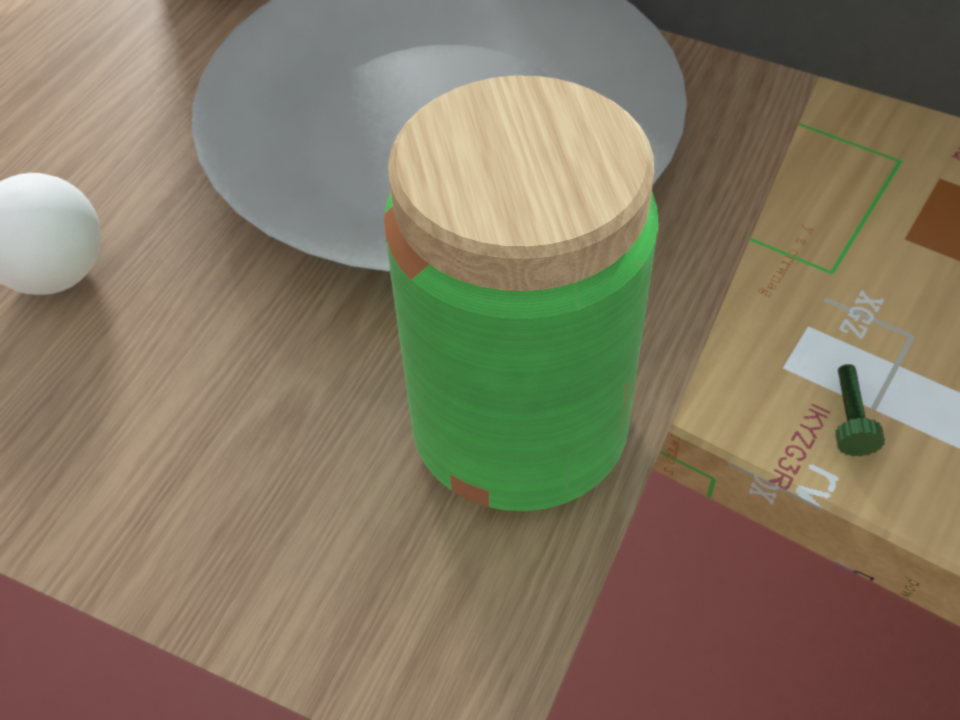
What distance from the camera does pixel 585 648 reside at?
3.078ft

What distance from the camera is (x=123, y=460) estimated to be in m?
0.35

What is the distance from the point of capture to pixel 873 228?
40.7 centimetres

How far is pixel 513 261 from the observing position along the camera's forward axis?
24.6cm

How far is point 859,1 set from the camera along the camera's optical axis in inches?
16.85

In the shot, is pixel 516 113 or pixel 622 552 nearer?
pixel 516 113

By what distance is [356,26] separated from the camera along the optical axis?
1.553 feet

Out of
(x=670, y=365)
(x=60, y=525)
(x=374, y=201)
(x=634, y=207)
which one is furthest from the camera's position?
(x=374, y=201)

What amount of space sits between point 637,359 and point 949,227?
0.17 m

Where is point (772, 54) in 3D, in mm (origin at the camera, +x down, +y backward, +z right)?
(-131, -465, 125)

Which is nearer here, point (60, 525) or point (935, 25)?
point (60, 525)

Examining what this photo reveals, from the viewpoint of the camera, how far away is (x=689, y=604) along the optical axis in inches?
37.81

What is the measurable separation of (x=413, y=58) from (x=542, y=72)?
0.06 m

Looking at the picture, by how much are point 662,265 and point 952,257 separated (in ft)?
0.35

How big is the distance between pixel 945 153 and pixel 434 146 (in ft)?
0.84

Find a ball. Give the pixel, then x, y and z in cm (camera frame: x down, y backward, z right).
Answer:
[45,234], at (-4.3, -36.8, -14.7)

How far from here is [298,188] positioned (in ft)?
1.36

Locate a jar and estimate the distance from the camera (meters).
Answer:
(520, 285), 0.253 meters

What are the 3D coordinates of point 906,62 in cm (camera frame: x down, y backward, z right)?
(-12.0, -43.7, 17.2)
